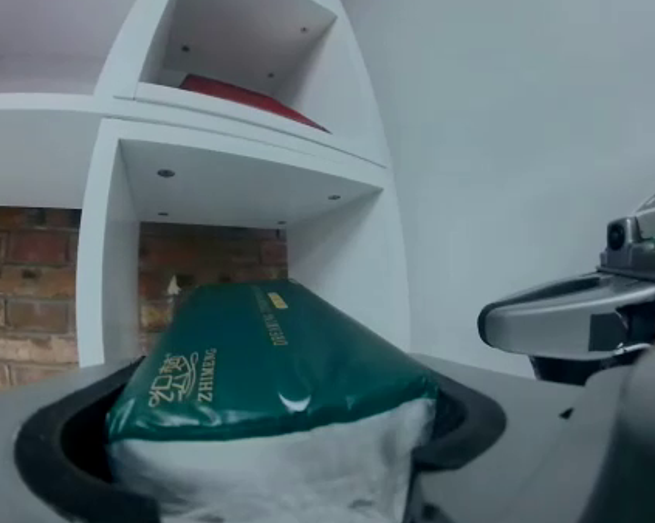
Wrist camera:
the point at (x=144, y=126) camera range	10.7 centimeters
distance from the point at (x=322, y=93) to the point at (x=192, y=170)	29.2 centimeters
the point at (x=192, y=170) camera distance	16.0 centimeters
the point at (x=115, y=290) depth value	12.3 centimeters
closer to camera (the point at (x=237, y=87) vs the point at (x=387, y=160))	The point at (x=387, y=160)
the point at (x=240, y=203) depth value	25.6 centimeters
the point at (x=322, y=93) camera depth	33.8 centimeters
